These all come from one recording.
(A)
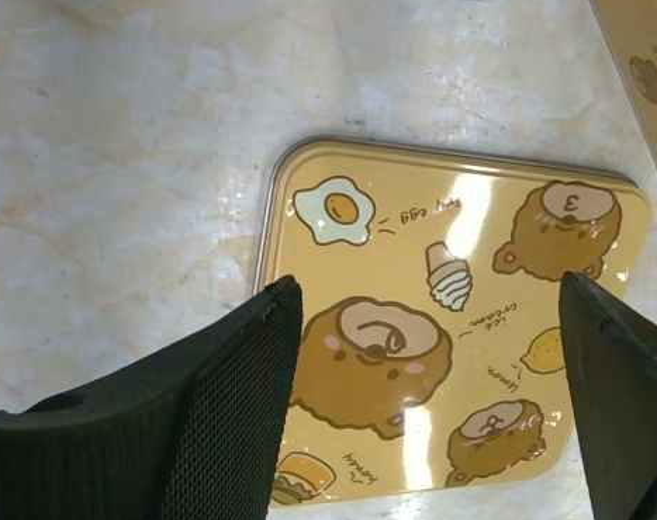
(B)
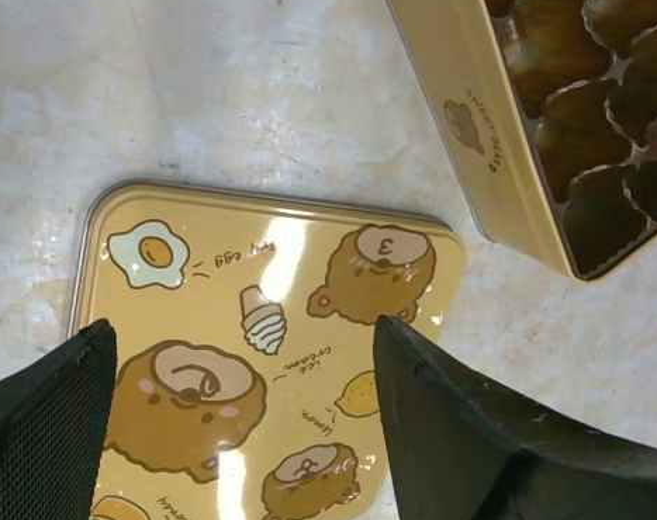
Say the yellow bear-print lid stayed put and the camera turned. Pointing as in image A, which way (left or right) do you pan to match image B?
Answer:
right
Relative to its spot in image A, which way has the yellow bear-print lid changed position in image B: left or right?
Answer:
left
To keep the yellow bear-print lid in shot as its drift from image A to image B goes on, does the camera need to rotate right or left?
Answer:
left
